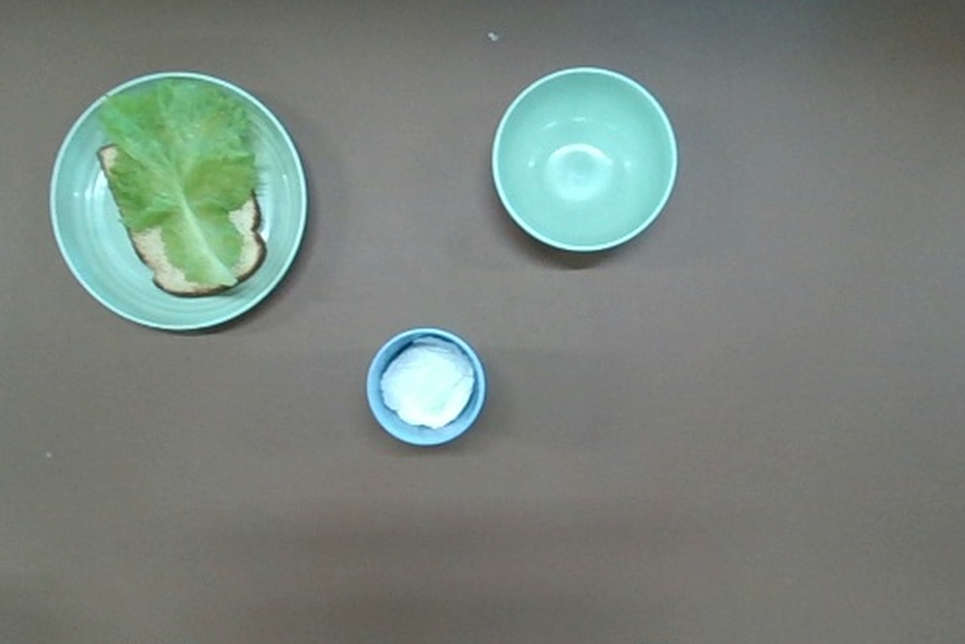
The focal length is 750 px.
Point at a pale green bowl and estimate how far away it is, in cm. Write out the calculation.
Location: (583, 152)
Opposite edges: (520, 94), (649, 223)
Span in the image = √((649 − 520)² + (223 − 94)²) = 182 px
True span ≈ 13.6 cm
Depth = focal length × true span ÷ span in the image = 750 × 13.6 ÷ 182 = 56.0 cm
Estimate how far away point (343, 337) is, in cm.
60.6
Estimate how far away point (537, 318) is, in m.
0.606
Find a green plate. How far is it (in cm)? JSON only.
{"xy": [91, 237], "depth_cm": 58.7}
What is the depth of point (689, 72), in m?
0.599
